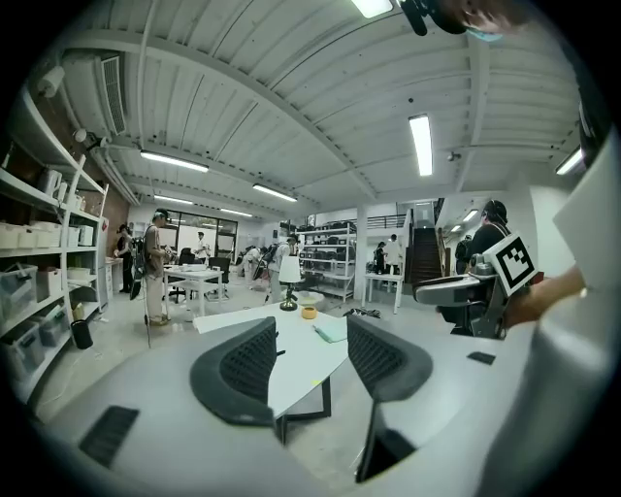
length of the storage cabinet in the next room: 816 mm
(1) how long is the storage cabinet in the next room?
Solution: the storage cabinet in the next room is 816 mm long.
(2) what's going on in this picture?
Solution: it's a wide fisheye view of a busy workshop-like room with a white table and a lamp in the middle, shelves along the side, and several people standing around in the background.
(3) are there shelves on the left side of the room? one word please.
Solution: yes
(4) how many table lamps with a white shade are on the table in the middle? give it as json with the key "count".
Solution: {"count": 1}
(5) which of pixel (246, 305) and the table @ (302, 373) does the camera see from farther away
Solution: pixel (246, 305)
